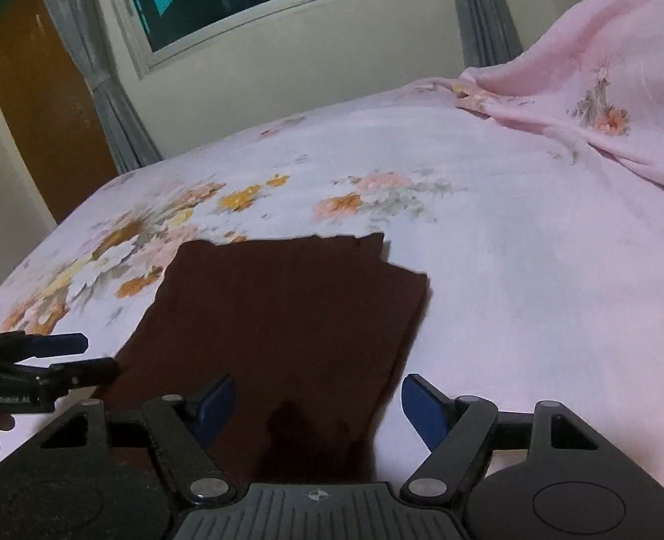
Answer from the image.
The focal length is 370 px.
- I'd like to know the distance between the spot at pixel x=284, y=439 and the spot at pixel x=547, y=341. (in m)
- 0.154m
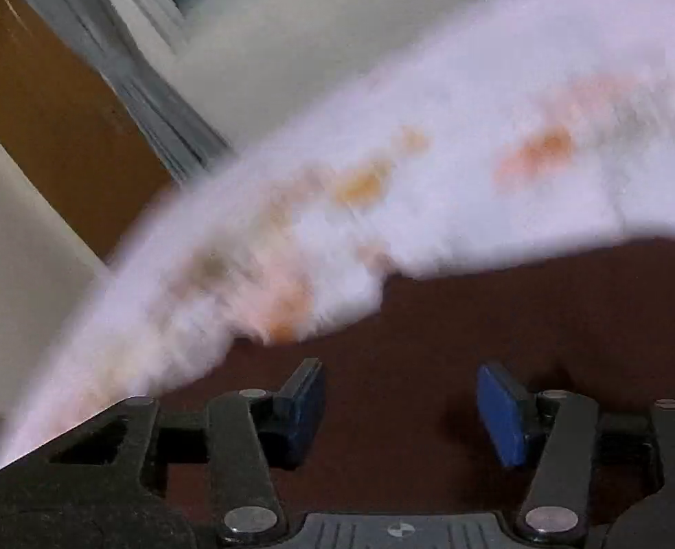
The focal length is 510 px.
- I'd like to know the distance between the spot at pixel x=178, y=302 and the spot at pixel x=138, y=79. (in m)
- 1.444m
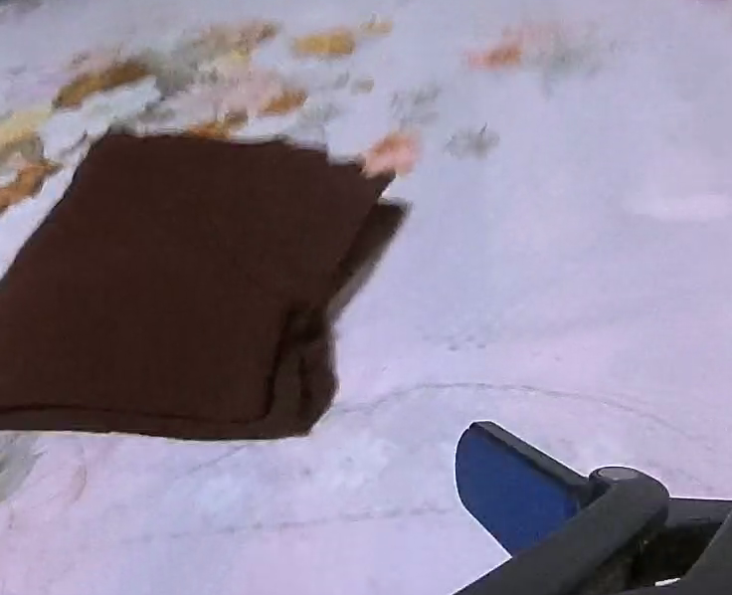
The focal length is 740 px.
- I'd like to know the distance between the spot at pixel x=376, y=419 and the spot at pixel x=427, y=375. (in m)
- 0.031m
